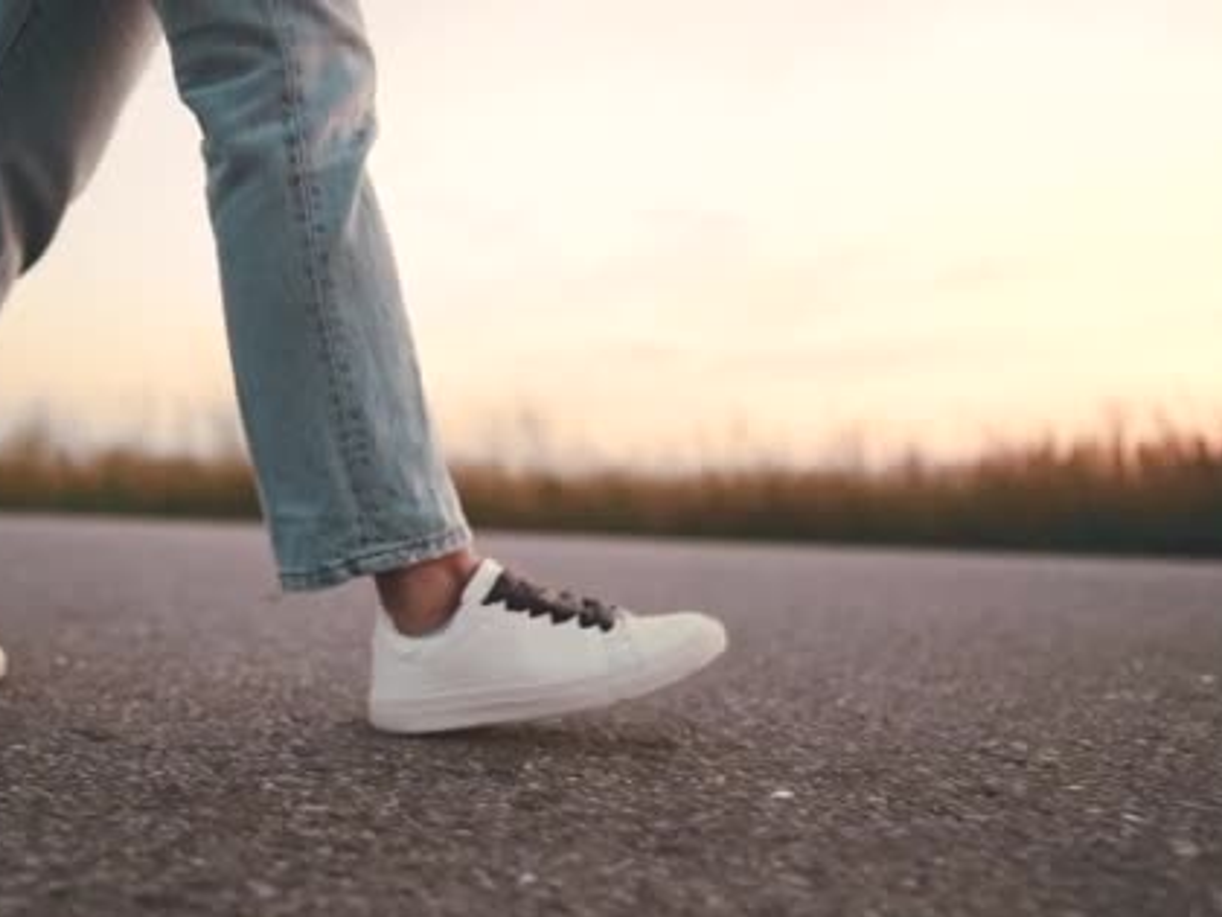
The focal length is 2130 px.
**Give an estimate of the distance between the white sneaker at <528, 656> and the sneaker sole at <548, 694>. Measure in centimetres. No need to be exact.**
3

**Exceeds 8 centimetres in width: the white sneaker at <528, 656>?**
yes

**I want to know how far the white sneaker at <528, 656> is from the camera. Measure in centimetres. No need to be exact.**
162

